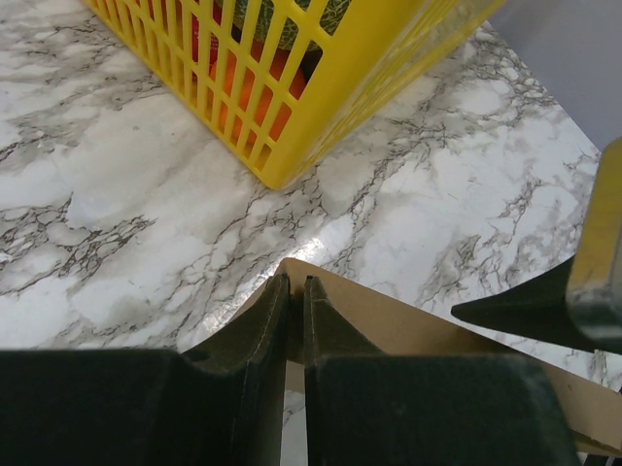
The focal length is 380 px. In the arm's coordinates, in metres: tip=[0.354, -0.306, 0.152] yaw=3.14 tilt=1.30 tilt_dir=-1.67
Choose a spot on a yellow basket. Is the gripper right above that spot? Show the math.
Yellow basket: at (385, 43)
Where the gripper would land: (238, 338)
Gap right in the image ≈ 0.023 m
Gap up in the image ≈ 0.092 m
Image right, in the arm's axes = (cos(yaw), sin(yaw)) = (cos(3.14), sin(3.14)) = (-1.000, 0.002)
Image up, in the arm's axes = (-sin(yaw), cos(yaw)) = (-0.002, -1.000)
Move = gap right × image right + gap up × image up = 0.023 × (-1.000, 0.002) + 0.092 × (-0.002, -1.000) = (-0.023, -0.092) m
New position = tip + move = (0.354, -0.306) + (-0.023, -0.092) = (0.331, -0.398) m
Length of the move = √((-0.023)² + (-0.092)²) = 0.095 m
Lined up (within 0.02 m)? 0.095 ≥ 0.02, so no
